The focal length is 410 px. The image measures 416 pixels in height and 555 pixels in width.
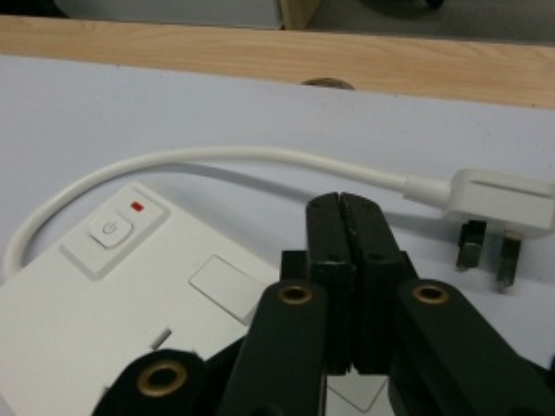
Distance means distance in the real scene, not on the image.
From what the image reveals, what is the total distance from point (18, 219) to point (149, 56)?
7.37 inches

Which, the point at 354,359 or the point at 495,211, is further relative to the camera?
the point at 495,211

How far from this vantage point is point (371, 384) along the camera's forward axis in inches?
4.05

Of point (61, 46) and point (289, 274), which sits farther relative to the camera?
point (61, 46)

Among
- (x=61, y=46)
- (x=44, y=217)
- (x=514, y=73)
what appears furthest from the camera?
(x=61, y=46)

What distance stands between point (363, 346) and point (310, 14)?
1.648 metres

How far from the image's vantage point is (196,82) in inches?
10.75

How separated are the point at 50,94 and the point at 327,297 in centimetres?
29.4

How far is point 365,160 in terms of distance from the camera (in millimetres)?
204

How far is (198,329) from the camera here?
13.5 cm

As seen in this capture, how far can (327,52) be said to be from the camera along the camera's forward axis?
31.2 cm

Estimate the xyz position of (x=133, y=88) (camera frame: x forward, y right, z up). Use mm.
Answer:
(281, -95, 80)

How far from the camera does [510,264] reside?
0.147 metres

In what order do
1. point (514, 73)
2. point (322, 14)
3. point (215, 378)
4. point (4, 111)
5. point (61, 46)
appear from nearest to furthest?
point (215, 378)
point (514, 73)
point (4, 111)
point (61, 46)
point (322, 14)

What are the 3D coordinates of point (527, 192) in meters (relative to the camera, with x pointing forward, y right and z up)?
(0.135, 0.085, 0.005)

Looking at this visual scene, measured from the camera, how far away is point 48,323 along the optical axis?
0.148m

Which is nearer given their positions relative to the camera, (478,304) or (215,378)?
(215,378)

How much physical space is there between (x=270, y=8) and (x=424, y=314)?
56.44 inches

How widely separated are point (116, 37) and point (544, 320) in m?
0.392

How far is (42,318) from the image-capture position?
0.150m

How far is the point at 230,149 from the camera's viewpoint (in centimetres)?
19.8

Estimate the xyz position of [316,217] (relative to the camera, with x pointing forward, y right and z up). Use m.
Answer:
(0.097, 0.009, -0.002)
